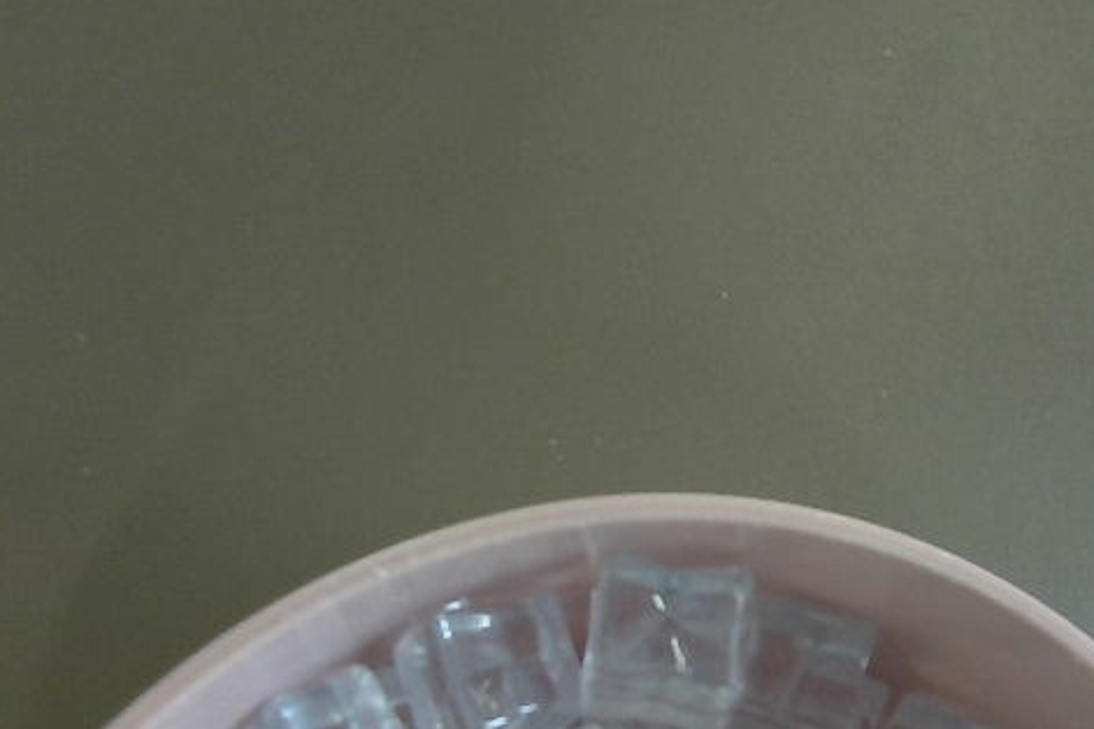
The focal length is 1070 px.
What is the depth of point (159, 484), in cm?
22.5
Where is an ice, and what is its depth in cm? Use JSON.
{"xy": [670, 641], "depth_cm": 17.0}
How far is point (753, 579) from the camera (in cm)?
17.0
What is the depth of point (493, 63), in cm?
24.9
